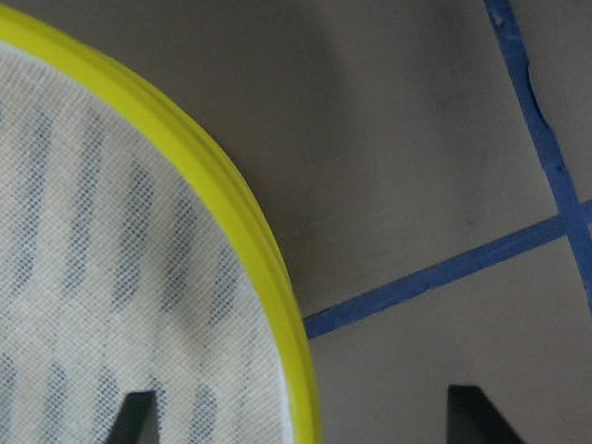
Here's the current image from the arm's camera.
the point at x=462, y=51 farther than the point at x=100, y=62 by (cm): 13
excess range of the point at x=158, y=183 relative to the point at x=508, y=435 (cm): 4
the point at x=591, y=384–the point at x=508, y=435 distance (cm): 19
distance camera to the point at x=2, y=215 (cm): 17
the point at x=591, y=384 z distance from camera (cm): 29
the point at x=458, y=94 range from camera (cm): 27
